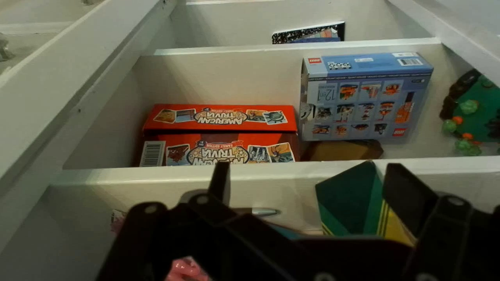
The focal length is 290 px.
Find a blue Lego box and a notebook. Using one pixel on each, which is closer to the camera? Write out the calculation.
Blue Lego box: at (365, 100), depth ~ 46.1 cm
Notebook: at (312, 33), depth ~ 72.2 cm
Compare the depths: 46.1 < 72.2
Closer to the camera: blue Lego box
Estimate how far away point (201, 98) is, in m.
0.53
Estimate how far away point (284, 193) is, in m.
0.27
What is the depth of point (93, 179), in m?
0.27
